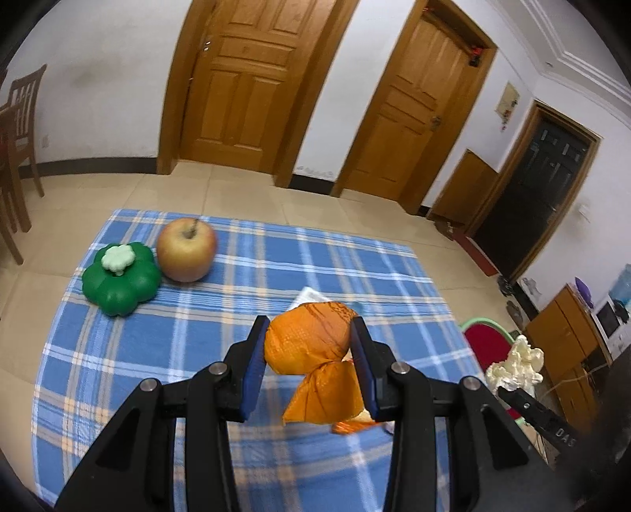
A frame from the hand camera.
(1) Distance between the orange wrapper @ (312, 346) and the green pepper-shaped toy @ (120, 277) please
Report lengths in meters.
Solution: 0.21
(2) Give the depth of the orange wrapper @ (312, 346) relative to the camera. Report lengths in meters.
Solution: 0.10
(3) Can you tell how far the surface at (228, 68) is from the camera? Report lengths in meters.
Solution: 1.22
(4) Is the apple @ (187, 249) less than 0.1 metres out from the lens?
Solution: no
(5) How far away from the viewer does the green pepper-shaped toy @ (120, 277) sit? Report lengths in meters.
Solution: 0.18
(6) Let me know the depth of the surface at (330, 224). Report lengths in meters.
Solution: 1.58
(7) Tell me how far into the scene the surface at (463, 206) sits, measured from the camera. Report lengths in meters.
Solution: 2.36
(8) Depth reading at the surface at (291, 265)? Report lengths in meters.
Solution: 0.32
